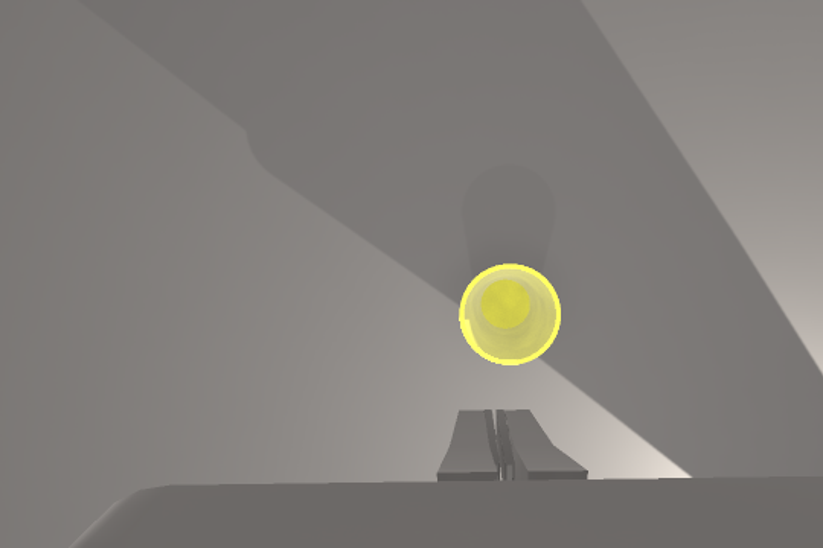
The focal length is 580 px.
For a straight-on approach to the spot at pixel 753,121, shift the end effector 22.9 centimeters right and 10.8 centimeters up.
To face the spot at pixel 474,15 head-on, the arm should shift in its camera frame up.
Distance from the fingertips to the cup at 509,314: 30.9 centimeters.
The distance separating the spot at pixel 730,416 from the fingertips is 37.7 centimeters.
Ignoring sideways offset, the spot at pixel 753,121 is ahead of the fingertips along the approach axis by 32.3 centimeters.
